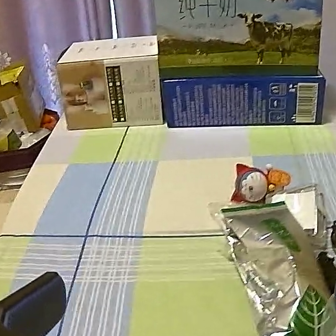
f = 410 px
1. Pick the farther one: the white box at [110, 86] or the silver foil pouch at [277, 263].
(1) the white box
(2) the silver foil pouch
1
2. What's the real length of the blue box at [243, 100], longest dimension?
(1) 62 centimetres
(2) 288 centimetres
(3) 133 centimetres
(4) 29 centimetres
4
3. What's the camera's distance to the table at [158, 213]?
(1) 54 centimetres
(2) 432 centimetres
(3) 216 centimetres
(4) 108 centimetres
1
